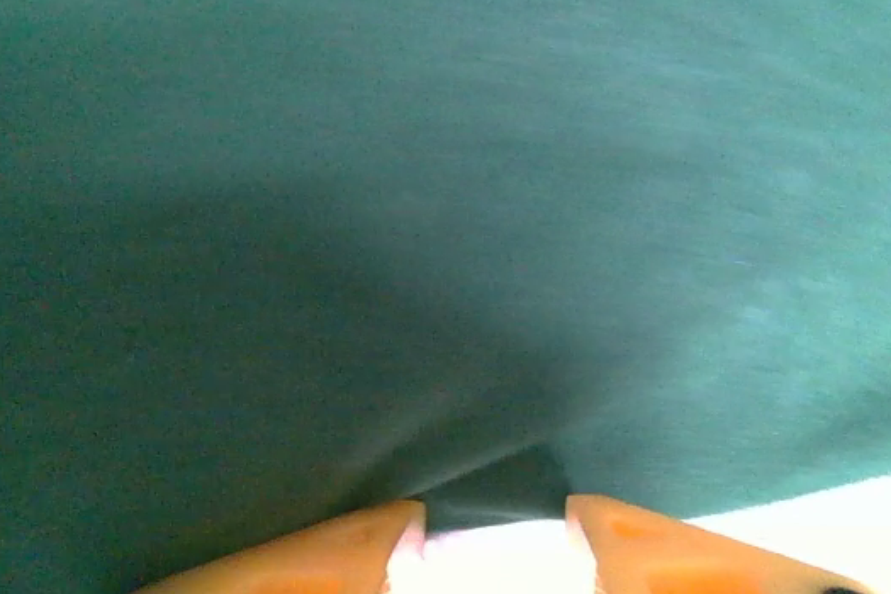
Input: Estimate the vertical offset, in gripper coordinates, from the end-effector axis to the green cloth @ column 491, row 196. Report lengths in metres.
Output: up 0.046m
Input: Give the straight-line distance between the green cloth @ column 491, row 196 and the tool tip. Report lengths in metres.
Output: approx. 0.047m
